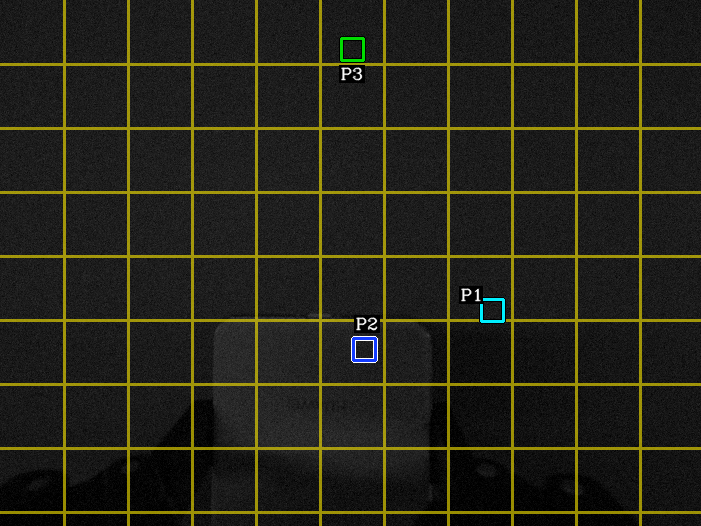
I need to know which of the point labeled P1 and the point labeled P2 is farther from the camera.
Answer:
the point labeled P1
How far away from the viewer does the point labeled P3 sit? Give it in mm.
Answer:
168 millimeters
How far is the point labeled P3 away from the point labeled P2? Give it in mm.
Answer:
117 millimeters
